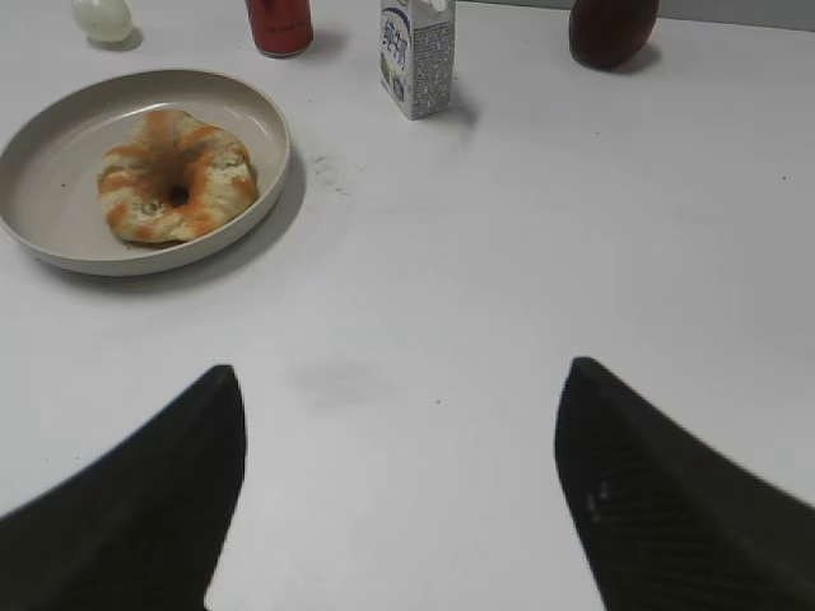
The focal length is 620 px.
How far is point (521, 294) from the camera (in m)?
0.395
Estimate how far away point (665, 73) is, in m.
0.537
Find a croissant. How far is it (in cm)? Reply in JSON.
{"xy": [176, 173], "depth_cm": 45.1}
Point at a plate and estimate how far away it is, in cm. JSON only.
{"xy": [51, 141], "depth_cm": 47.9}
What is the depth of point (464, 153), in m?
0.483
